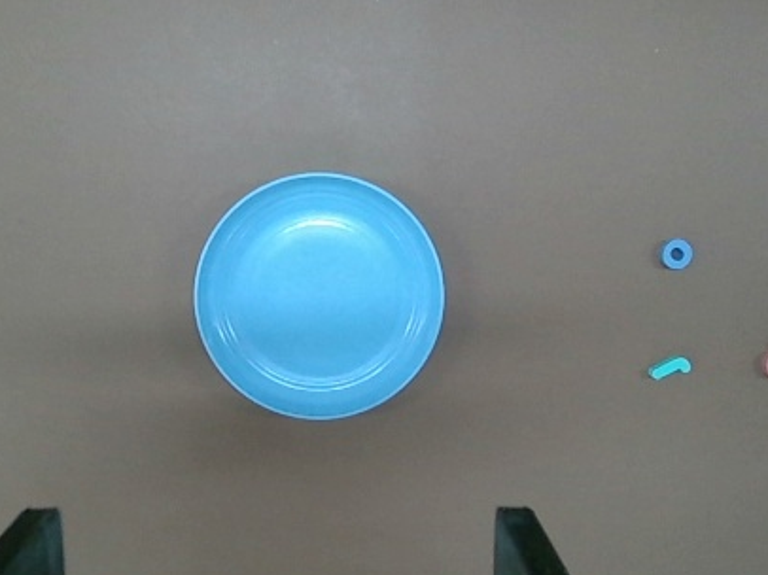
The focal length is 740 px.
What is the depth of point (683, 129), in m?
0.60
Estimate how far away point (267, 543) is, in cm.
62.5
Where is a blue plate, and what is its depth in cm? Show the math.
Pixel: (318, 277)
Endpoints: (195, 296), (443, 296)
Size in the image = 443 - 195 = 248 px
Actual size ≈ 19.6 cm
Depth = focal length * actual size / size in the image = 740 * 19.6 / 248 = 58.5 cm
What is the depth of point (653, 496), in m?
0.63
